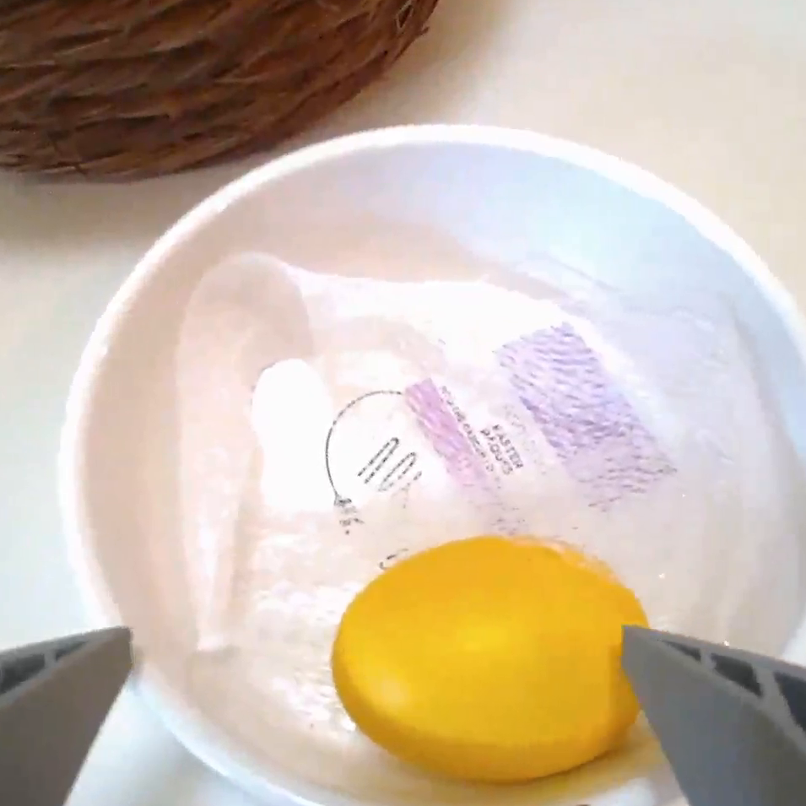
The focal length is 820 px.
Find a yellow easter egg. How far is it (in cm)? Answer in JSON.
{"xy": [478, 662], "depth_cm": 12.5}
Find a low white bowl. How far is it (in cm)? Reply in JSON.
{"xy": [507, 196], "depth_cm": 17.7}
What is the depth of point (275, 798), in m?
0.11
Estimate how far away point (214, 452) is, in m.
0.17
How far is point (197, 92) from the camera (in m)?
0.21
